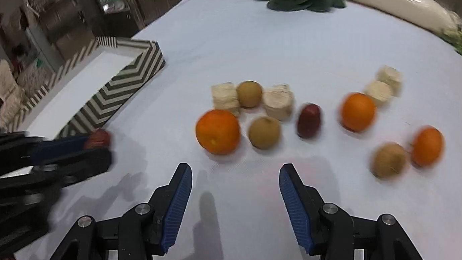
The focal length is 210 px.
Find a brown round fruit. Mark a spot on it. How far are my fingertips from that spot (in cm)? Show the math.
Where the fingertips would meet: pixel (233, 173), depth ≈ 12.9 cm
Brown round fruit: pixel (264, 133), depth ≈ 14.6 cm
Forward = object depth - fingertip depth = 14.6 - 12.9 = 1.7 cm
Right of the fingertips ≈ 2.2 cm
Down from the fingertips ≈ -2.5 cm
Distance = √(forward² + right² + down²) = √(1.7² + 2.2² + (-2.5)²) = 3.7 cm
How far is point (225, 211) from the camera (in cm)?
13.1
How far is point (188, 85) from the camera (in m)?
0.225
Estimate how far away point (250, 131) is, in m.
0.152
